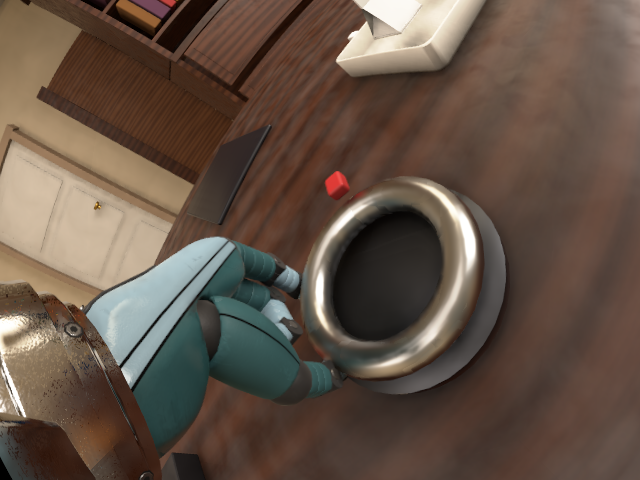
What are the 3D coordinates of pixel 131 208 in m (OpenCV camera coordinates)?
(-1.504, -0.251, 2.025)

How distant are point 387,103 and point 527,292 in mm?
197

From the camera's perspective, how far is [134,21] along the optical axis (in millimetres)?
1014

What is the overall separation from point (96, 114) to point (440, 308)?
249.0 centimetres

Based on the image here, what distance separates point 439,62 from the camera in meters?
0.194

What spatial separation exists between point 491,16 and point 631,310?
0.257m

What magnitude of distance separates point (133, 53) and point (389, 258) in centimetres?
216.5

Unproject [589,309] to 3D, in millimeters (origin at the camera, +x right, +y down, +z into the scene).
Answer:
(109, 28, 83)

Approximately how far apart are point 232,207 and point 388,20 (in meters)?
0.305

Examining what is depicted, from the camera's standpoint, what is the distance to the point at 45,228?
1660 millimetres

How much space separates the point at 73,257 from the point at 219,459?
257.4cm

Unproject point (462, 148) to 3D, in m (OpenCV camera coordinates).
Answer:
(0.088, -0.057, 0.163)

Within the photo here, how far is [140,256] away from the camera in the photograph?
218.4cm

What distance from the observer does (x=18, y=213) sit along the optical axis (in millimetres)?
1483

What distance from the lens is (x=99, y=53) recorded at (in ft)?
4.742

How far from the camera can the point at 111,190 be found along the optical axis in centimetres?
185.9

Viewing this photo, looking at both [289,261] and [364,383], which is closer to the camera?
[364,383]

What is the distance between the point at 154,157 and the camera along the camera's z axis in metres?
1.987

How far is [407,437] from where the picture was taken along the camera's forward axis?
0.117m

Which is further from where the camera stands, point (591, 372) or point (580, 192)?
point (580, 192)

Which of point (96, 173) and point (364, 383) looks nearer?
point (364, 383)

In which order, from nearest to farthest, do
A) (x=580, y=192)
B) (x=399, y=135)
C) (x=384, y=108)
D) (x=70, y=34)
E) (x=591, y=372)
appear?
(x=591, y=372)
(x=580, y=192)
(x=399, y=135)
(x=384, y=108)
(x=70, y=34)

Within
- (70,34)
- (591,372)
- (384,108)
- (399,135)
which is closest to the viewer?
(591,372)
